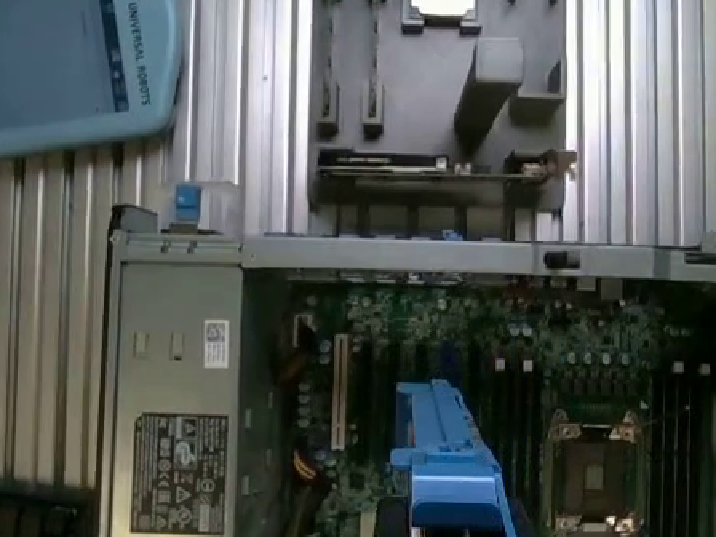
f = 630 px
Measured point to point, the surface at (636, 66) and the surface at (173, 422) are 44.3 centimetres apart.
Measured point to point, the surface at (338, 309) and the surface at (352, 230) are 6.6 centimetres apart.
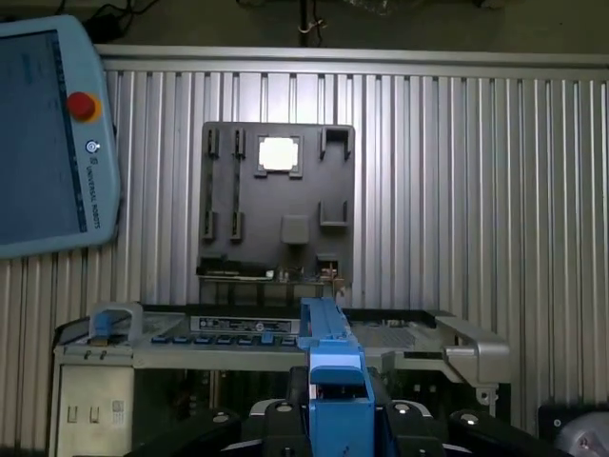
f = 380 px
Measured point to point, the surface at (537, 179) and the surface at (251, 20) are 121.0 centimetres apart.
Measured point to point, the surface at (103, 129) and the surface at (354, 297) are 38.9 centimetres apart.
